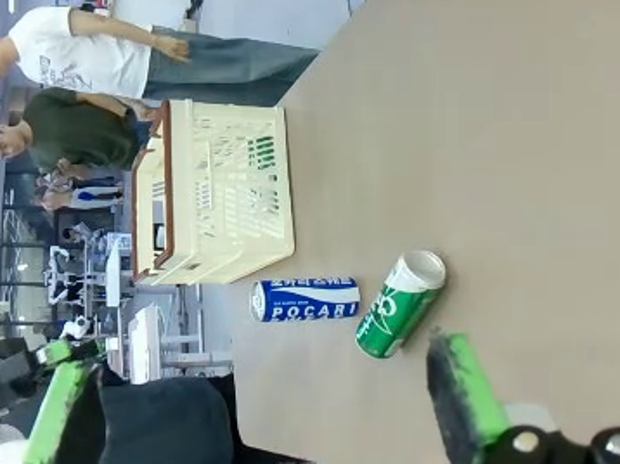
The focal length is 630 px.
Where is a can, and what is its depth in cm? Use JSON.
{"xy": [416, 279], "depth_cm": 58.4}
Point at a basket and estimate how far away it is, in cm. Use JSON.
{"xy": [212, 180], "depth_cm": 95.8}
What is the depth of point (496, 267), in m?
0.54
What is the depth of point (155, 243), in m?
1.04
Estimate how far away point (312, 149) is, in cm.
93.2
